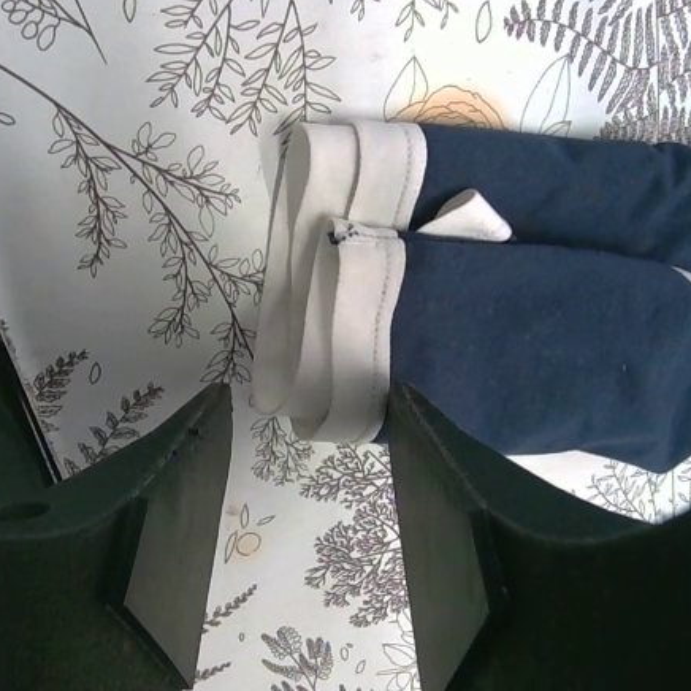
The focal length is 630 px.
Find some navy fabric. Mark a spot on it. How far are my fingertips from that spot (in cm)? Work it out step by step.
Where the fingertips would meet: at (308, 397), depth: about 14.9 cm
Navy fabric: at (552, 349), depth: about 16.7 cm
Ahead = object depth - fingertip depth = 16.7 - 14.9 = 1.8 cm
Right of the fingertips: about 6.5 cm
Down from the fingertips: about -1.1 cm
Total distance = sqrt(ahead^2 + right^2 + down^2) = sqrt(1.8^2 + 6.5^2 + (-1.1)^2) = 6.8 cm
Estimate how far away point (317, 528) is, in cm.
18.3
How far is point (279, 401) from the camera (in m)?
0.154
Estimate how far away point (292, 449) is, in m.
0.171
